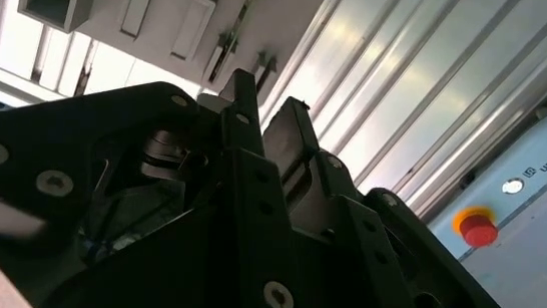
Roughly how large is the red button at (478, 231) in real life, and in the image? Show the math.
Physical size ~ 3.1 cm
Edge pixels: (468, 217), (489, 245)
Size in the image = sqrt((489 - 468)**2 + (245 - 217)**2) = 35 px
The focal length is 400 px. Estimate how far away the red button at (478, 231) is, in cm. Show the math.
Depth = focal length * physical size / size in the image = 400 * 3.1 / 35 = 35.4 cm
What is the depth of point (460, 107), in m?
0.348
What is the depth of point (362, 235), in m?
0.088
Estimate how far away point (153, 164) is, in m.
0.112
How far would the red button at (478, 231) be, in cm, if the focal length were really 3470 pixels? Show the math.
Depth = focal length * physical size / size in the image = 3470 * 3.1 / 35 = 307.3 cm
